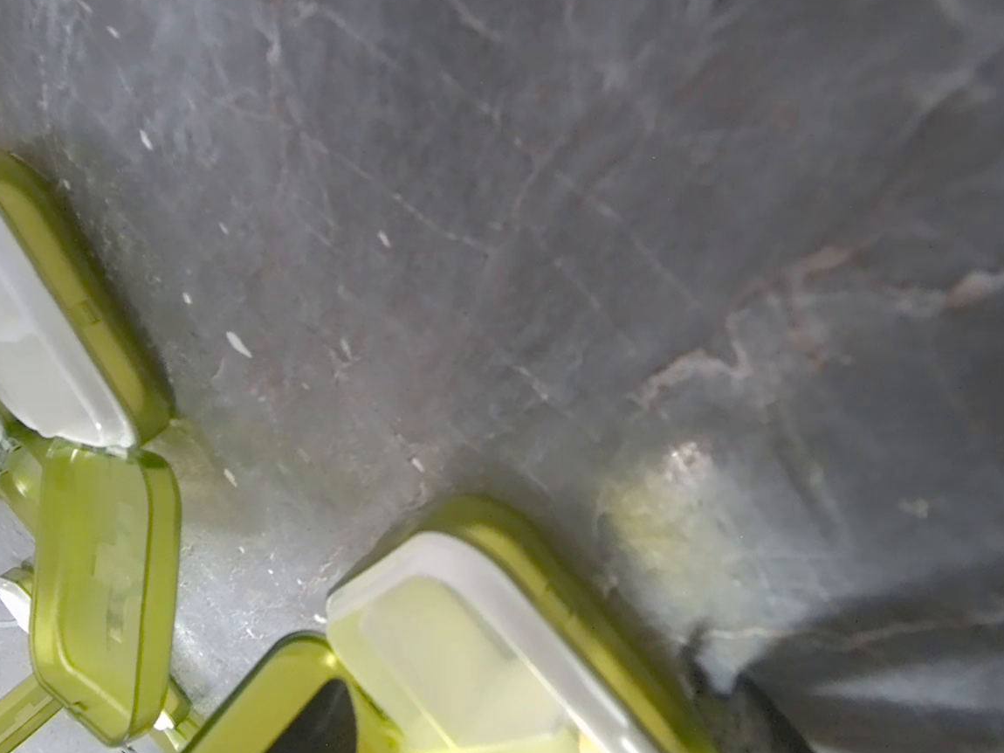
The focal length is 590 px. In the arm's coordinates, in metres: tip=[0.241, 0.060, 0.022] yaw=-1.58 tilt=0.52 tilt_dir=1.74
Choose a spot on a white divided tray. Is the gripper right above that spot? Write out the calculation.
White divided tray: pixel (509, 701)
Where the gripper would land: (554, 702)
Error right in the image ≈ -0.009 m
Error up in the image ≈ -0.005 m
Image right, in the arm's axes = (cos(yaw), sin(yaw)) = (cos(-1.58), sin(-1.58)) = (-0.009, -1.000)
Image up, in the arm's axes = (-sin(yaw), cos(yaw)) = (1.000, -0.009)
Move = error right × image right + error up × image up = -0.009 × (-0.009, -1.000) + (-0.005) × (1.000, -0.009) = (-0.005, 0.009) m
Target = tip + move = (0.241, 0.060) + (-0.005, 0.009) = (0.236, 0.069) m
Length of the move = √((-0.005)² + 0.009²) = 0.010 m
Lined up (within 0.02 m)? 0.010 < 0.02, so yes
